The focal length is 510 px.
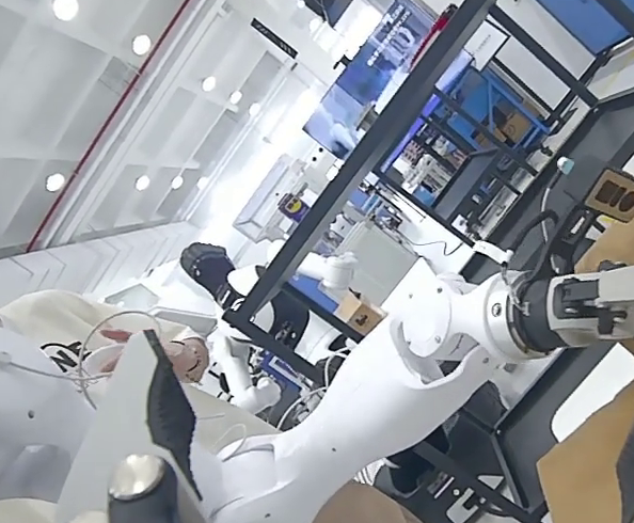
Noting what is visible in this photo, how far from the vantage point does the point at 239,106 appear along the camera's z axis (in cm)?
561.7

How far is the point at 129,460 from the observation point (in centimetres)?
8.7

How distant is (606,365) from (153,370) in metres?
0.71

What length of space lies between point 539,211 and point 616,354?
33.7 centimetres

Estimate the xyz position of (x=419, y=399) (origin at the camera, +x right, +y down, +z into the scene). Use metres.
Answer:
(0.091, 0.131, 0.465)

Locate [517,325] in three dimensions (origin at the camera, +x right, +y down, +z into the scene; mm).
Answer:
(152, 53, 379)

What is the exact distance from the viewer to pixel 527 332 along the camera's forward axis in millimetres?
376

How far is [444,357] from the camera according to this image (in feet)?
1.48

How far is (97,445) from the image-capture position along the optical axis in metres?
0.10

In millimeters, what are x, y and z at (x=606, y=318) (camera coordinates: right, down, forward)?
(203, 44, 334)

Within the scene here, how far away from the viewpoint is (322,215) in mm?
805

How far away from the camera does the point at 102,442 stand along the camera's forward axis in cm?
9.7

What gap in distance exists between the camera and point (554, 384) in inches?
42.52

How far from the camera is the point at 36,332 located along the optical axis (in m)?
0.95
